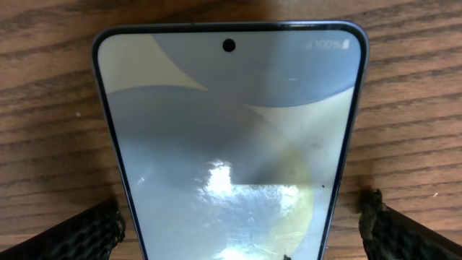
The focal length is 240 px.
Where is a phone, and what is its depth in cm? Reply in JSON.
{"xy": [229, 96], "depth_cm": 7.1}
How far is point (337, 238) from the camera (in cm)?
10.5
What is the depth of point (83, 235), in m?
0.08
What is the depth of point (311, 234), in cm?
9.7
